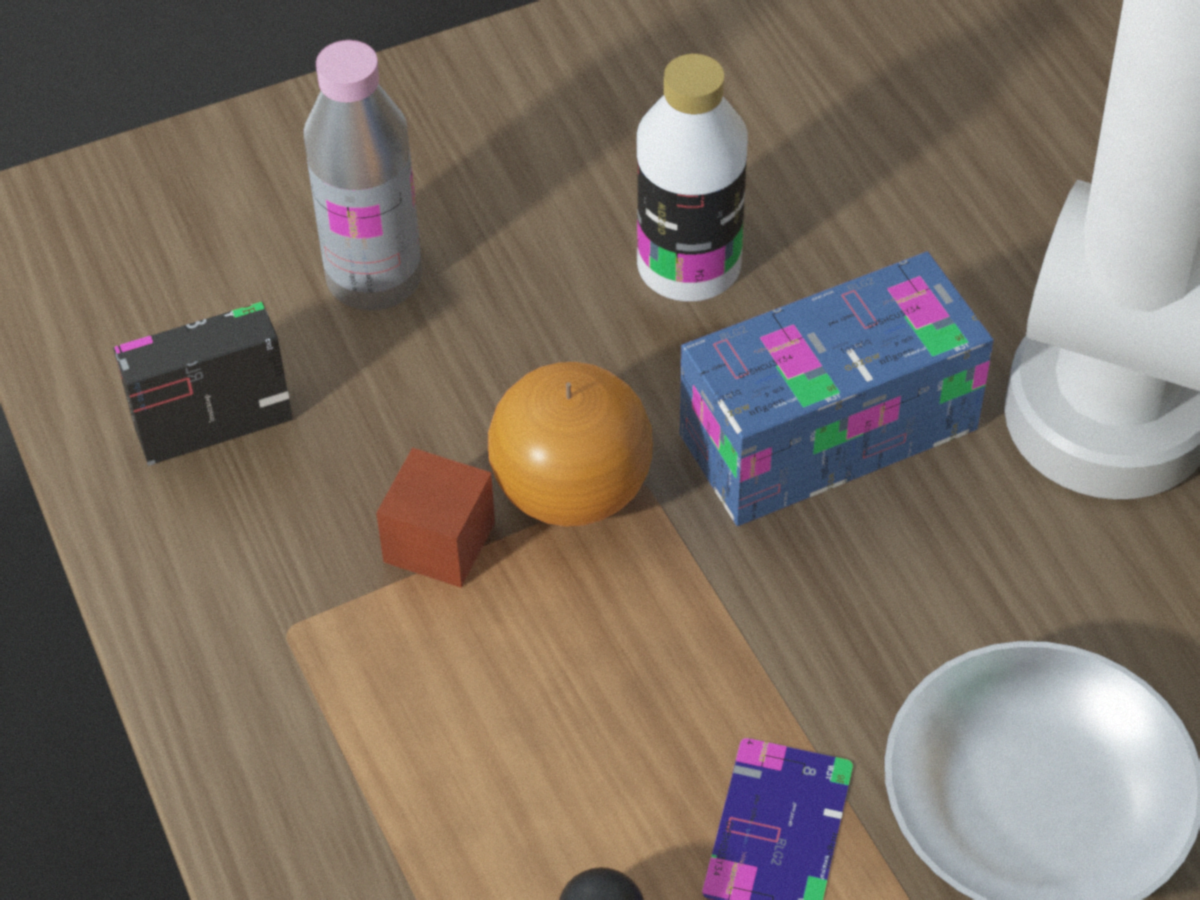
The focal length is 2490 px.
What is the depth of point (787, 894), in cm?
113.5
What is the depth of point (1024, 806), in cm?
115.7
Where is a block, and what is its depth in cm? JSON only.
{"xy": [436, 517], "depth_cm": 121.1}
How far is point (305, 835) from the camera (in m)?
1.157
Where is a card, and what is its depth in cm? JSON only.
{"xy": [778, 824], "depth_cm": 115.6}
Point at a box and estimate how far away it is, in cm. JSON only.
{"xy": [833, 387], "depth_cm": 121.6}
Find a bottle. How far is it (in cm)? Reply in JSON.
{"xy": [362, 182], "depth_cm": 126.6}
